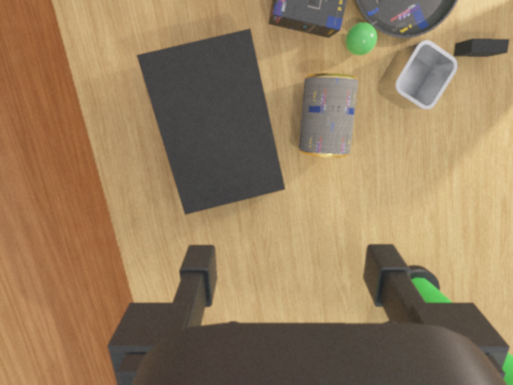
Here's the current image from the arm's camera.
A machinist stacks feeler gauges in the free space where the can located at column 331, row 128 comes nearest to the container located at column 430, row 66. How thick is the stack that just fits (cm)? 5 cm
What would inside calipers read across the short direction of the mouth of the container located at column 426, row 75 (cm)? 6 cm
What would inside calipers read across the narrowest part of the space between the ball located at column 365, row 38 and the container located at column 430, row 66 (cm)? 4 cm
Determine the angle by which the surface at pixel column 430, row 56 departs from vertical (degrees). 0°
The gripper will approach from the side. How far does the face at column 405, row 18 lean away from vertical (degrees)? 90°
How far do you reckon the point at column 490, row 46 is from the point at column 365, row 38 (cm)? 19 cm
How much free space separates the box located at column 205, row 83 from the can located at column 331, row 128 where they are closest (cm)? 4 cm
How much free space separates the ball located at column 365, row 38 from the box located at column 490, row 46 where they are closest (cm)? 13 cm
